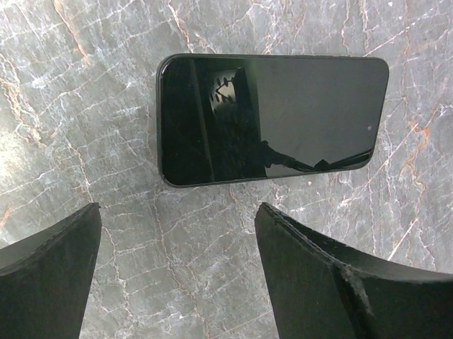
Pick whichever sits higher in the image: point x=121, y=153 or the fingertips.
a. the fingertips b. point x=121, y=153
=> b
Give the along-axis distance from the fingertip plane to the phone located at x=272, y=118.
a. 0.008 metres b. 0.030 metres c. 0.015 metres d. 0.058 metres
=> d
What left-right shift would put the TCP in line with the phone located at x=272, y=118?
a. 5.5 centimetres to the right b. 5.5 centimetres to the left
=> a
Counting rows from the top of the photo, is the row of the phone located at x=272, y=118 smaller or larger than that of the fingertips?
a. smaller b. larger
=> a
